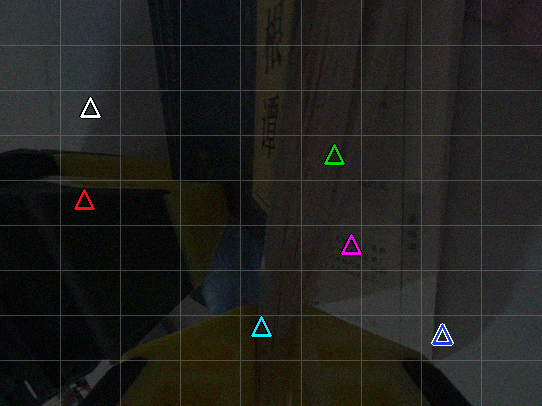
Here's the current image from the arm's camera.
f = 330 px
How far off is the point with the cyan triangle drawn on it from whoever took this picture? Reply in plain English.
Depth: 7.6 centimetres.
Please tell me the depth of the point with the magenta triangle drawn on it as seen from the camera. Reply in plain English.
Maybe 14.0 centimetres.
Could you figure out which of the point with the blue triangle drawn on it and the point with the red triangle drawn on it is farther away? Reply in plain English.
The point with the blue triangle drawn on it is further.
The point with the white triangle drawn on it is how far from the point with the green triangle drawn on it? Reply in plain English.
Around 19.7 centimetres, point to point.
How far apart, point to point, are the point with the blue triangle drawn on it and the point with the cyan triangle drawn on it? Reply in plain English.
9.2 centimetres or so.
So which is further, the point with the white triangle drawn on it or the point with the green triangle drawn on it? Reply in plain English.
Looks like the point with the white triangle drawn on it.
